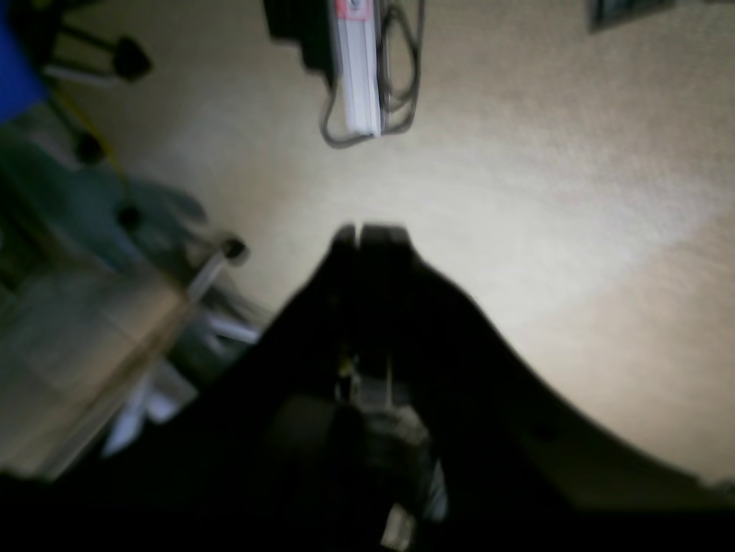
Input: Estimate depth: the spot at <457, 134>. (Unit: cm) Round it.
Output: About 75 centimeters
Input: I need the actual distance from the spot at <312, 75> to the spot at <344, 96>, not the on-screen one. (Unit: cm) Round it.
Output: About 7 centimeters
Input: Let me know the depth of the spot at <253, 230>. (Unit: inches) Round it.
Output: About 47 inches
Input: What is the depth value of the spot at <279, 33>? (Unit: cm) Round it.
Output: About 70 centimeters
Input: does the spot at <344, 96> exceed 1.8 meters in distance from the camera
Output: No
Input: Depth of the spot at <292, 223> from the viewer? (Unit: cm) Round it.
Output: About 110 centimeters
